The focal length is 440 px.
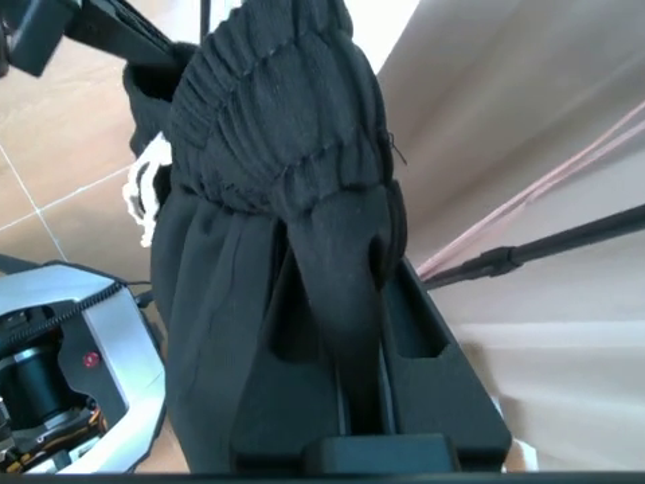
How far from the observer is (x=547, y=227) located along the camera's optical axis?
730mm

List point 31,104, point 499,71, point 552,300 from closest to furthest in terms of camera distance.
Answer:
1. point 499,71
2. point 552,300
3. point 31,104

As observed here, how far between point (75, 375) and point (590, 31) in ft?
3.331

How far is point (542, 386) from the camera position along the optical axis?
3.257 feet

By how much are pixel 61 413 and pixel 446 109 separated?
963 mm

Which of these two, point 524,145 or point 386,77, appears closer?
point 524,145

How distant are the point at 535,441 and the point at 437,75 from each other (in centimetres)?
97.3

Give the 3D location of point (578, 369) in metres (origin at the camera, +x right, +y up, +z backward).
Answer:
(0.505, -0.251, -0.865)

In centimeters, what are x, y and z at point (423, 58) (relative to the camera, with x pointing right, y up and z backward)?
(17.8, 32.3, -76.4)

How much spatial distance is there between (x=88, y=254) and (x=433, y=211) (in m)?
0.879

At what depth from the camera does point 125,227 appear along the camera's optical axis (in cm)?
114.3

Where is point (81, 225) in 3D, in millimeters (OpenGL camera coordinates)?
(-636, 44, -1111)

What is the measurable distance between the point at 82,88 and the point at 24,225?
41.3 centimetres

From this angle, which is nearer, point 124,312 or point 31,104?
point 124,312

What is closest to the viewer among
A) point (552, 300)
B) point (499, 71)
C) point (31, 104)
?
point (499, 71)

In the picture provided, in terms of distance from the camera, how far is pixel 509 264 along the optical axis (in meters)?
0.482

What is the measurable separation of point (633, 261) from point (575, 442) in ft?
1.859

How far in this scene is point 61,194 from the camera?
3.647ft

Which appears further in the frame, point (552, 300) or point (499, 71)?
point (552, 300)

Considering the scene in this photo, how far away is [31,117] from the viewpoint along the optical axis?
112.7 cm

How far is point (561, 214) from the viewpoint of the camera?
27.14 inches

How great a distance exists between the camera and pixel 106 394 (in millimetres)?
851

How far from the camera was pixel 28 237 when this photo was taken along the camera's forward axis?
1070 millimetres
